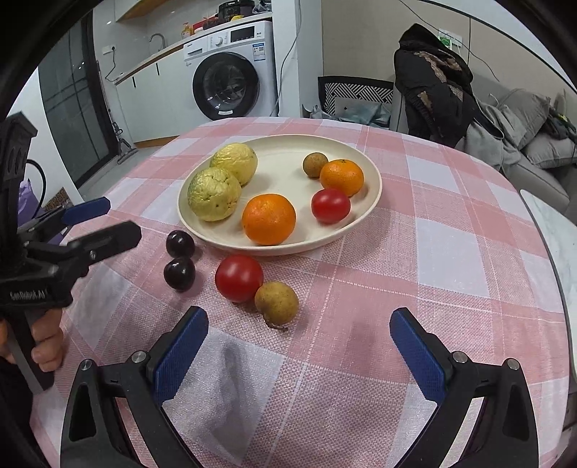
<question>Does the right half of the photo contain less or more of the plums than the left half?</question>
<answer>less</answer>
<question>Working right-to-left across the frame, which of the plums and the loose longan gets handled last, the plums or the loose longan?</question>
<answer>the plums</answer>
